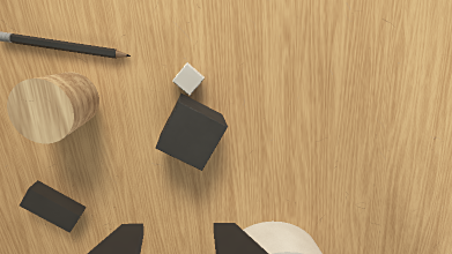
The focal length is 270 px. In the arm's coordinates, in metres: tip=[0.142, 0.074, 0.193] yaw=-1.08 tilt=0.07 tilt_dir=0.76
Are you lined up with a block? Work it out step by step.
Block: pixel (192, 132)
Spot straight below the gripper: (186, 129)
Gap right in the image ≈ 0.005 m
Gap up in the image ≈ -0.003 m
Image right, in the arm's axes = (cos(yaw), sin(yaw)) = (cos(-1.08), sin(-1.08)) = (0.471, -0.882)
Image up, in the arm's axes = (-sin(yaw), cos(yaw)) = (0.882, 0.471)
Move = gap right × image right + gap up × image up = 0.005 × (0.471, -0.882) + (-0.003) × (0.882, 0.471) = (0.000, -0.006) m
New position = tip + move = (0.142, 0.074) + (0.000, -0.006) = (0.142, 0.068) m
Length of the move = √(0.000² + (-0.006)²) = 0.006 m
Lined up (within 0.02 m)? 0.006 < 0.02, so yes
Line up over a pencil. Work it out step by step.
Pencil: pixel (60, 45)
Spot straight below the gripper: (186, 129)
Gap right in the image ≈ -0.115 m
Gap up in the image ≈ 0.069 m
Image right, in the arm's axes = (cos(yaw), sin(yaw)) = (cos(-1.08), sin(-1.08)) = (0.471, -0.882)
Image up, in the arm's axes = (-sin(yaw), cos(yaw)) = (0.882, 0.471)
Move = gap right × image right + gap up × image up = -0.115 × (0.471, -0.882) + 0.069 × (0.882, 0.471) = (0.007, 0.134) m
New position = tip + move = (0.142, 0.074) + (0.007, 0.134) = (0.149, 0.208) m
Length of the move = √(0.007² + 0.134²) = 0.134 m
Lined up already (within 0.02 m)? 0.134 ≥ 0.02, so no
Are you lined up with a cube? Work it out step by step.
Cube: pixel (189, 79)
Spot straight below the gripper: (186, 129)
Gap right in the image ≈ 0.003 m
Gap up in the image ≈ 0.039 m
Image right, in the arm's axes = (cos(yaw), sin(yaw)) = (cos(-1.08), sin(-1.08)) = (0.471, -0.882)
Image up, in the arm's axes = (-sin(yaw), cos(yaw)) = (0.882, 0.471)
Move = gap right × image right + gap up × image up = 0.003 × (0.471, -0.882) + 0.039 × (0.882, 0.471) = (0.036, 0.016) m
New position = tip + move = (0.142, 0.074) + (0.036, 0.016) = (0.178, 0.090) m
Length of the move = √(0.036² + 0.016²) = 0.039 m
Lined up (within 0.02 m)? 0.039 ≥ 0.02, so no
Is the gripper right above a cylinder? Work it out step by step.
Cylinder: pixel (52, 105)
Spot straight below the gripper: (186, 129)
Gap right in the image ≈ -0.103 m
Gap up in the image ≈ 0.024 m
Image right, in the arm's axes = (cos(yaw), sin(yaw)) = (cos(-1.08), sin(-1.08)) = (0.471, -0.882)
Image up, in the arm's axes = (-sin(yaw), cos(yaw)) = (0.882, 0.471)
Move = gap right × image right + gap up × image up = -0.103 × (0.471, -0.882) + 0.024 × (0.882, 0.471) = (-0.027, 0.102) m
New position = tip + move = (0.142, 0.074) + (-0.027, 0.102) = (0.115, 0.176) m
Length of the move = √((-0.027)² + 0.102²) = 0.106 m
Lined up (within 0.02 m)? 0.106 ≥ 0.02, so no
